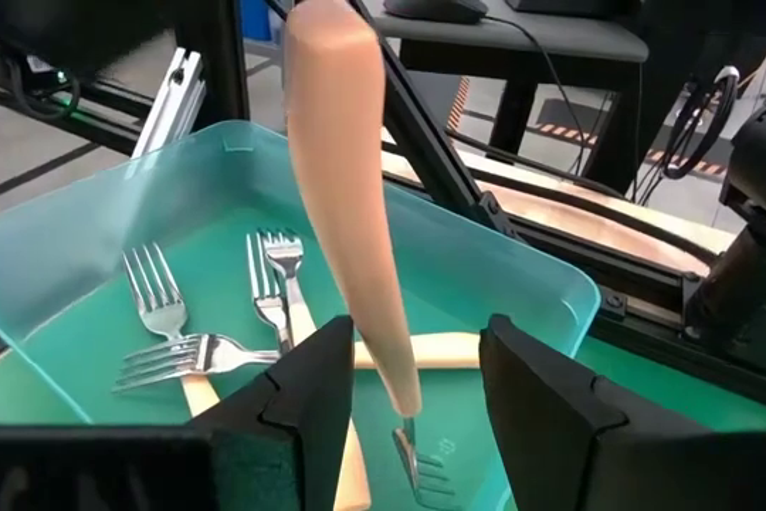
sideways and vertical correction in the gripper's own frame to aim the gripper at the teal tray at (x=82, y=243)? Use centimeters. Left 17.7 cm, down 2.8 cm
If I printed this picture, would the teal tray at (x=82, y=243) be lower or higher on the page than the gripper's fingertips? Higher
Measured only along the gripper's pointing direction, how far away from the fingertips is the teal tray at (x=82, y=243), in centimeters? 15.1 cm
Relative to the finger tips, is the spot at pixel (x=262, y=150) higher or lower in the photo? Higher
